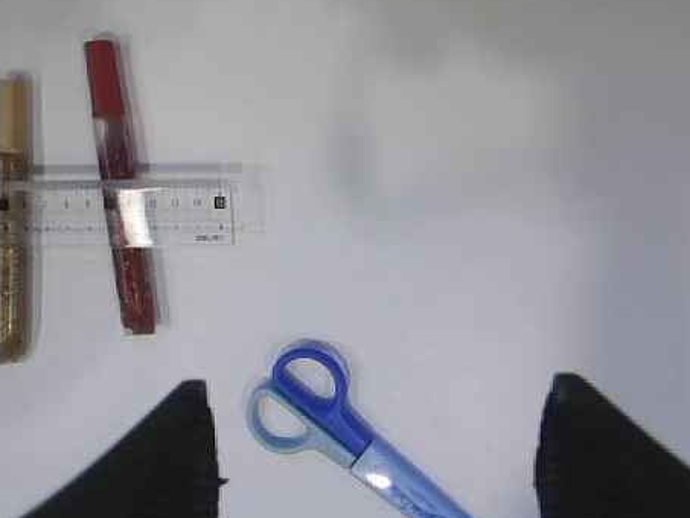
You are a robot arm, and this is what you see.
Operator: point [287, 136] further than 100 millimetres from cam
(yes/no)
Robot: Yes.
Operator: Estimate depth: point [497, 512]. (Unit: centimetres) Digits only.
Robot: 33.1
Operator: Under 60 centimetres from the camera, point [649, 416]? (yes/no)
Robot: Yes.
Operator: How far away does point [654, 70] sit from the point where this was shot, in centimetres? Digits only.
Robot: 29.1
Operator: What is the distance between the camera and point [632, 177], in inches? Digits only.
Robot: 11.8
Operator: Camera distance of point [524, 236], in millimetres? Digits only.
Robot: 311
